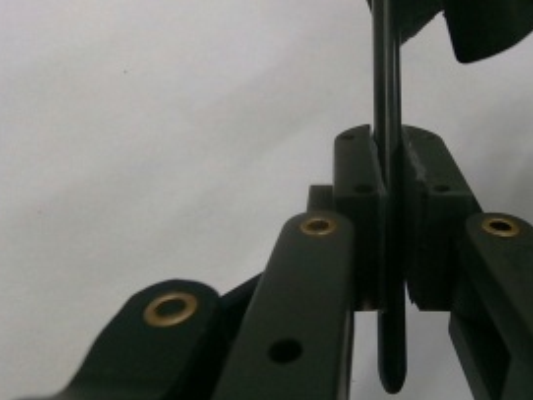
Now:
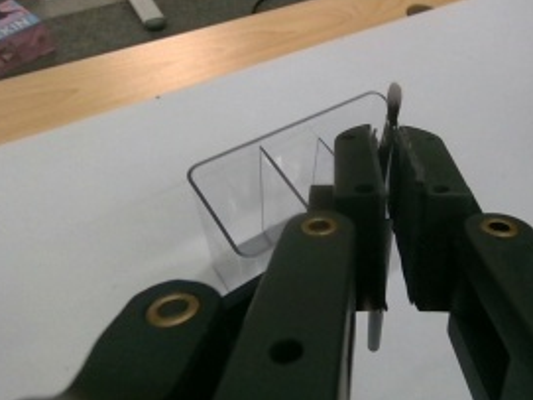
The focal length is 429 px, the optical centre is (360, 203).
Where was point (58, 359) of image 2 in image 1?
out of view
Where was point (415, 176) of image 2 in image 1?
on the gripper
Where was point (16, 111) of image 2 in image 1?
out of view
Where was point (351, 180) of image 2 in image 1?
on the gripper
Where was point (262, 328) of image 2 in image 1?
on the gripper
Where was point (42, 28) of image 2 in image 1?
out of view
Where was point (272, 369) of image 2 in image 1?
on the gripper
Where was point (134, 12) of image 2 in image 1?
out of view
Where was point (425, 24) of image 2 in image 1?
out of view
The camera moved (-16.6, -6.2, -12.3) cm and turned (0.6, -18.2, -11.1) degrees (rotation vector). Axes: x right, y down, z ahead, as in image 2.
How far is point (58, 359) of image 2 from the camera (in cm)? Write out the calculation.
Match in image 1: out of view, so can't triangulate
Estimated depth ≈ 24.7 cm
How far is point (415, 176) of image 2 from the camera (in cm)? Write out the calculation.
Match in image 1: it moves with the camera, so can't triangulate
Estimated depth ≈ 9.3 cm
